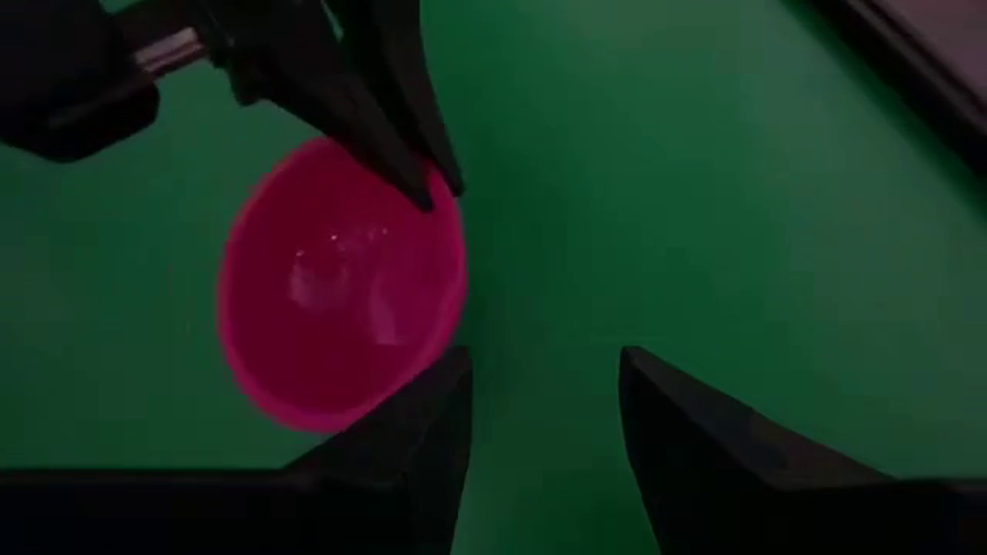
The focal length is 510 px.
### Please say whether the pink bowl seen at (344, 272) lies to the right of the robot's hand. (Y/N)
N

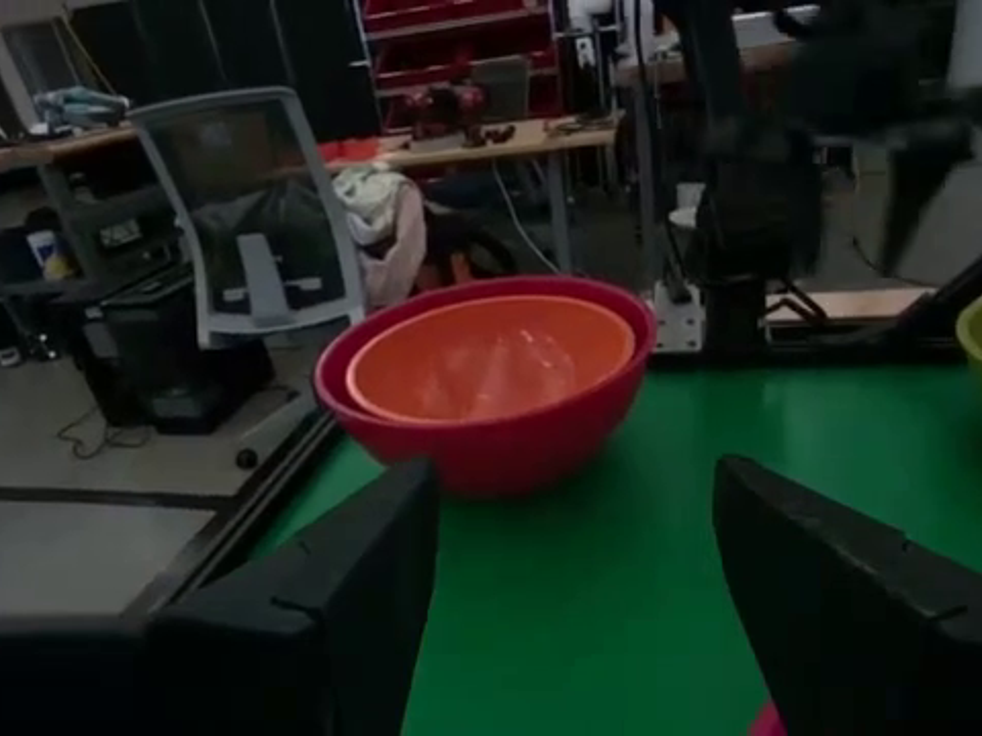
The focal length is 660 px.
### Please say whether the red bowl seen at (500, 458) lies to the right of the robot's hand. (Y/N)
N

